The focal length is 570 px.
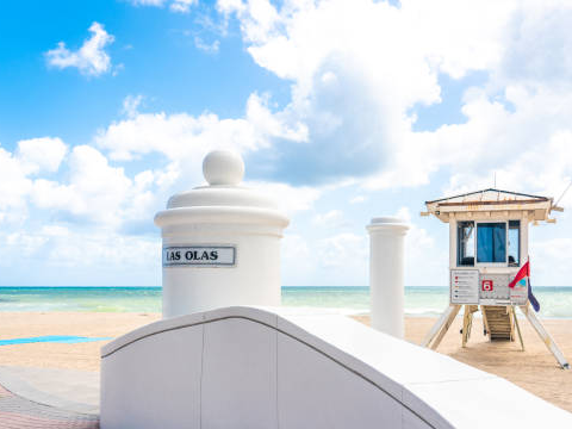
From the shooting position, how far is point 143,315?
3573cm

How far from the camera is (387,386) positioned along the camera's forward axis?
263 cm

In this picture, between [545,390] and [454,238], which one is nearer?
[545,390]

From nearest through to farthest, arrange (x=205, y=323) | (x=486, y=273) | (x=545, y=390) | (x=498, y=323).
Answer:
(x=205, y=323) → (x=545, y=390) → (x=486, y=273) → (x=498, y=323)

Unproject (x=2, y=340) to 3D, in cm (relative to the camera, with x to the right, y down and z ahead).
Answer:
(-914, 406, 1800)

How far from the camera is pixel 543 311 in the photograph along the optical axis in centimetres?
4695

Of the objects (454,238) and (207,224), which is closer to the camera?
(207,224)

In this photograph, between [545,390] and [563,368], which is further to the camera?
[563,368]

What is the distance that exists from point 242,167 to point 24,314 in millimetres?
34026

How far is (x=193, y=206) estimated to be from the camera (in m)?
4.53

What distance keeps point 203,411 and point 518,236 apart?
10084 mm

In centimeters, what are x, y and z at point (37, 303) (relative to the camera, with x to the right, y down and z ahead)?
(-2457, 878, 5522)

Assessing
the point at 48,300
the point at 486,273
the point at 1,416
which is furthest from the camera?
the point at 48,300

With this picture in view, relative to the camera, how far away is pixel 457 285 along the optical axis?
12665 millimetres

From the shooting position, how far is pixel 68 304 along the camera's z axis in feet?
178

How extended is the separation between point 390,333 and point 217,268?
306 cm

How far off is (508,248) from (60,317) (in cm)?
2641

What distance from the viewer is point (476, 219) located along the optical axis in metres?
12.4

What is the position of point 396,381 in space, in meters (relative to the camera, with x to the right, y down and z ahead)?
(0.50, 0.77, 2.60)

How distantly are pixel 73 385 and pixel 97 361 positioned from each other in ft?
13.3

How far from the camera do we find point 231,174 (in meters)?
4.89

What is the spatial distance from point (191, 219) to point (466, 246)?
953 centimetres

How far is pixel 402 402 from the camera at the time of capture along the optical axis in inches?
101
